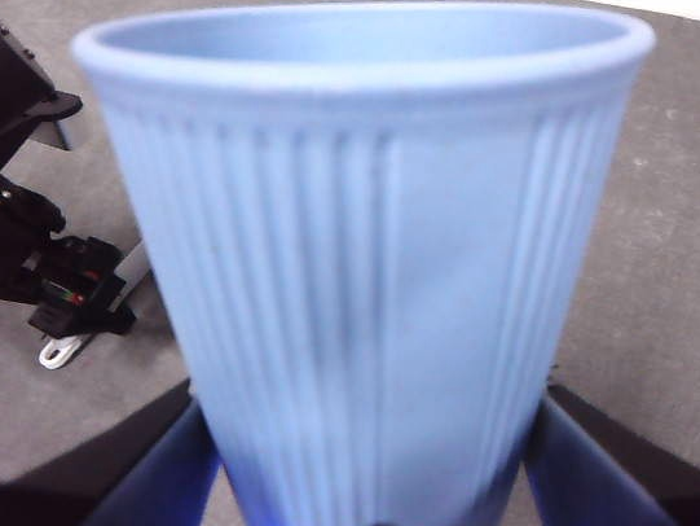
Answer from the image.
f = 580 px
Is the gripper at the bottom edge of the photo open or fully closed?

The gripper is open, with its fingers apart on either side of an object.

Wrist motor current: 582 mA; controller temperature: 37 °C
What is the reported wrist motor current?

The reported wrist motor current is 582 mA.

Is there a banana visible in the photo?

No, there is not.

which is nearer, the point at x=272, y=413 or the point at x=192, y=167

The point at x=192, y=167

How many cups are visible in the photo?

One cup.

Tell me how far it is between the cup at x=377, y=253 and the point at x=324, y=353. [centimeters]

1.6 centimeters

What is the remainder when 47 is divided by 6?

The remainder is 5.

